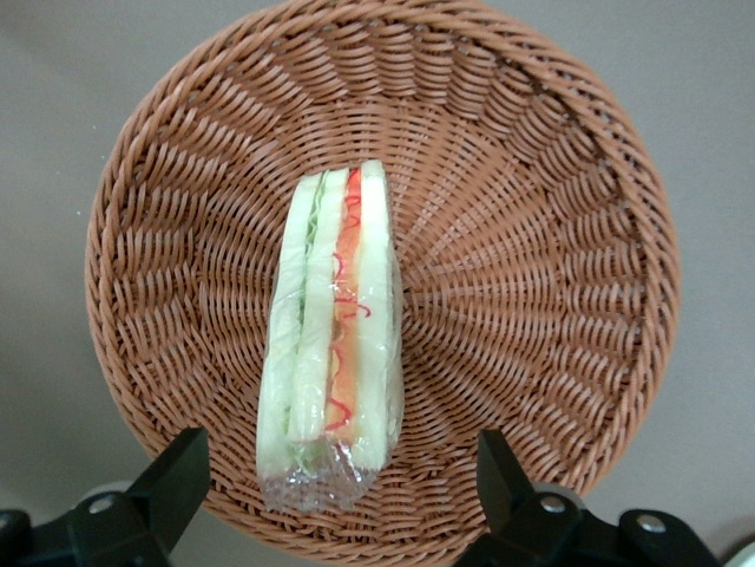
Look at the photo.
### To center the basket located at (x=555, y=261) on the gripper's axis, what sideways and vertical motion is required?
0.110 m to the right, then 0.052 m up

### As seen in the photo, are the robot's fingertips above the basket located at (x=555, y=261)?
no

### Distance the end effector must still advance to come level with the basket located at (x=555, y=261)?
0.102 m

